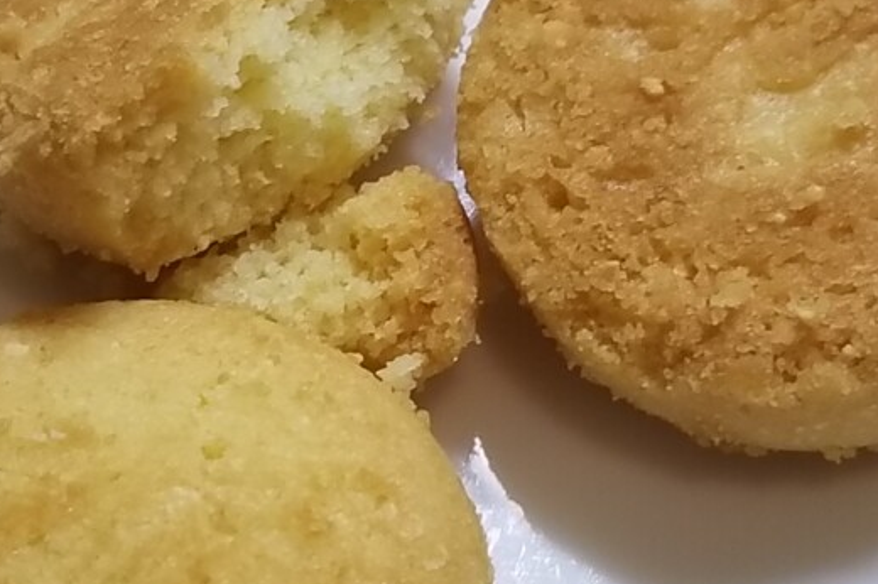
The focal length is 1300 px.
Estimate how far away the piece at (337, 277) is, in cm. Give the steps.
Opposite edges: (159, 297), (439, 178)
True size ≈ 2.3 cm
Size in the image = √((439 - 159)² + (297 - 178)²) = 304 px
Depth = focal length × true size / size in the image = 1300 × 2.3 / 304 = 9.8 cm
